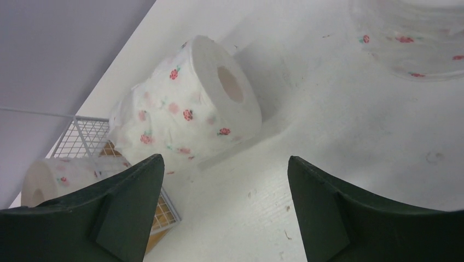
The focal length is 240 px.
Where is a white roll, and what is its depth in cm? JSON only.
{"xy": [187, 114], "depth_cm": 19.1}
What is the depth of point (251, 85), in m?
0.28
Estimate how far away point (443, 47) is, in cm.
13.0
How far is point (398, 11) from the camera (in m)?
0.12
